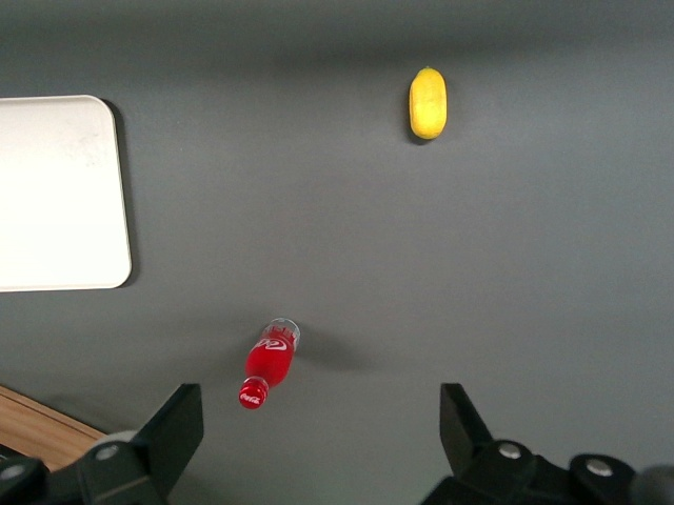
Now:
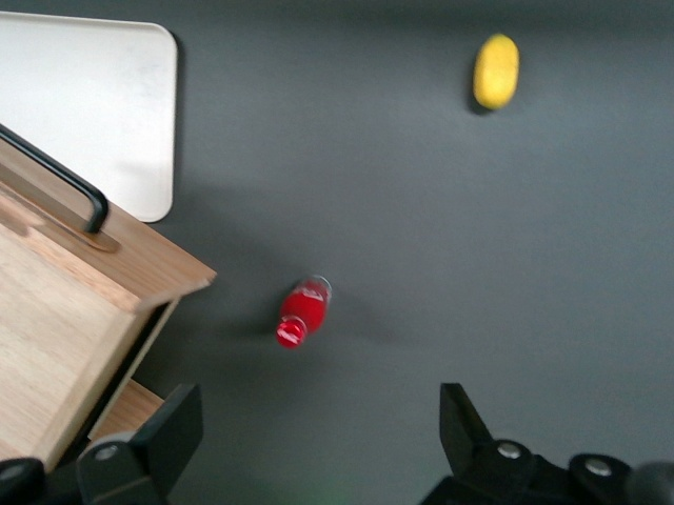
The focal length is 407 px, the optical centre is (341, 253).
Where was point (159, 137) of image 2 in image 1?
[109, 204]
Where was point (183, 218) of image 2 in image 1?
[143, 279]
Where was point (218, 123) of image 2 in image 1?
[165, 183]
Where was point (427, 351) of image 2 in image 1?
[399, 377]
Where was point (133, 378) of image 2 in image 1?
hidden
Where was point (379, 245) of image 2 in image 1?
[339, 282]
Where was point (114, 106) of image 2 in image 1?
[60, 179]
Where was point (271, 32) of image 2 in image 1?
[204, 89]
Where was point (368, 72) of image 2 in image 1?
[304, 116]
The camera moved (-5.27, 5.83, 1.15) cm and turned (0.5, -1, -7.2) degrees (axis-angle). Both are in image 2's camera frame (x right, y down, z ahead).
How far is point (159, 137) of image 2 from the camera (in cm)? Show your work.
Match in image 1: (109, 204)
Lens distortion: small
With the camera's turn undone = (109, 204) rotated by (-0.5, 1, 7.2) degrees = (126, 180)
Disparity in y = 180 − 137 = 43 px
Pixels from centre = 180 − 253 = -73 px
Depth = (focal length × move down − pixels from centre × move ahead) ÷ disparity = (407 × 5.83 − (-73) × 1.15) ÷ 43 = (2372.81 − (-83.95)) ÷ 43 = 2456.76 ÷ 43 = 57.1 cm
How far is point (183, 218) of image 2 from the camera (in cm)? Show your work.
Match in image 1: (143, 279)
Lens distortion: small
With the camera's turn undone = (143, 279) rotated by (-0.5, 1, 7.2) degrees = (150, 258)
Disparity in y = 258 − 218 = 40 px
Pixels from centre = 258 − 253 = 5 px
Depth = (focal length × move down − pixels from centre × move ahead) ÷ disparity = (407 × 5.83 − 5 × 1.15) ÷ 40 = (2372.81 − 5.75) ÷ 40 = 2367.06 ÷ 40 = 59.2 cm
